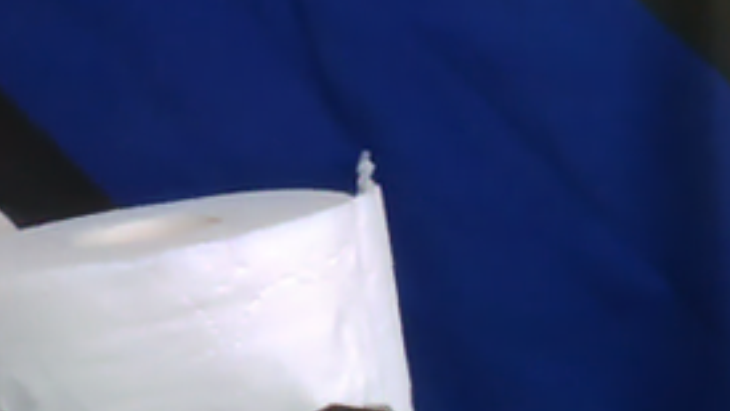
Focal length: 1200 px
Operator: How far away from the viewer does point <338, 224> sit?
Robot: 28.0 cm
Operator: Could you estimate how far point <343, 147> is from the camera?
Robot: 37.0 cm
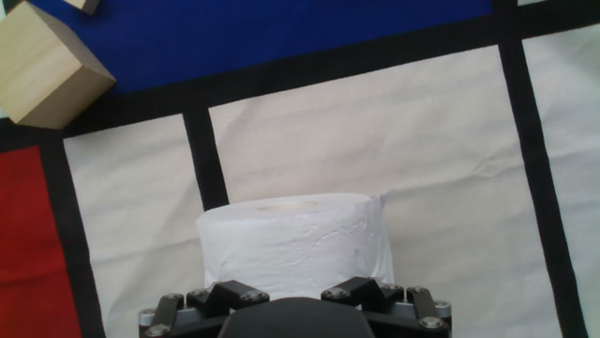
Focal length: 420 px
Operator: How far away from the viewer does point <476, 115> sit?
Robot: 34.9 cm
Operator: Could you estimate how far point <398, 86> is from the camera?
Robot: 34.8 cm
